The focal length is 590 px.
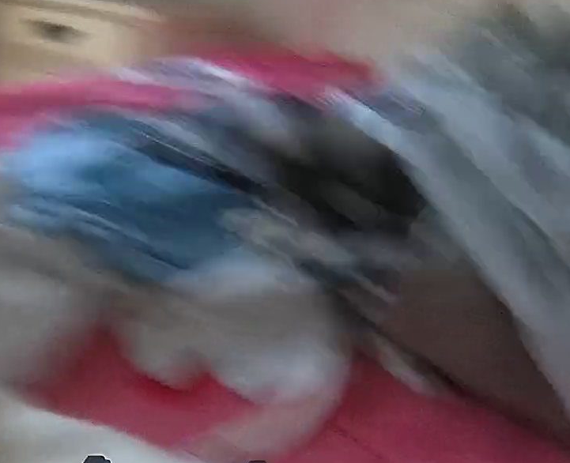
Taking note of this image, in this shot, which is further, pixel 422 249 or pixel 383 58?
pixel 383 58

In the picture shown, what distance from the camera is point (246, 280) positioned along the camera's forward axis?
1.072ft

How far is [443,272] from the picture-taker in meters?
0.307

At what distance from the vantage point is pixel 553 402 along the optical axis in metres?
0.307

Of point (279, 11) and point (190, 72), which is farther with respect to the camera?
point (279, 11)

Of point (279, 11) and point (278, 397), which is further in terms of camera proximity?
point (279, 11)

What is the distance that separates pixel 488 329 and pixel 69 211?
0.242m

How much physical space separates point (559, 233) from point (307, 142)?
0.147 metres

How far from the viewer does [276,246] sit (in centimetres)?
34.3

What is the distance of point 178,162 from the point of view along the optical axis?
0.389 metres

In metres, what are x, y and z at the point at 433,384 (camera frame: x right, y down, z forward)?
(0.087, 0.084, 0.326)

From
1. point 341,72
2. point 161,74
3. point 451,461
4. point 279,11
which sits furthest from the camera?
point 279,11

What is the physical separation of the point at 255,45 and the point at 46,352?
4.276 feet

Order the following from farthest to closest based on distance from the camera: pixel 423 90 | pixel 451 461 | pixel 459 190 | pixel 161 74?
1. pixel 161 74
2. pixel 423 90
3. pixel 459 190
4. pixel 451 461

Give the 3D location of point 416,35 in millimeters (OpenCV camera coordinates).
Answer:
(288, -422, 1200)

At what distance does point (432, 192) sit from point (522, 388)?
0.398 ft

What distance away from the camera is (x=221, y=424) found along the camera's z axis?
0.859 feet

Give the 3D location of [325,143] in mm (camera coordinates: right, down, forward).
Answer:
(24, -51, 339)

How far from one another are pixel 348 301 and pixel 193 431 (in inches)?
4.79

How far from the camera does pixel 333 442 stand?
0.268 m

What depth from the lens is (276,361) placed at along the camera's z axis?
0.309 m

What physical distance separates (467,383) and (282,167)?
16.4cm

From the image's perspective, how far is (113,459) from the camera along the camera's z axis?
0.646 ft
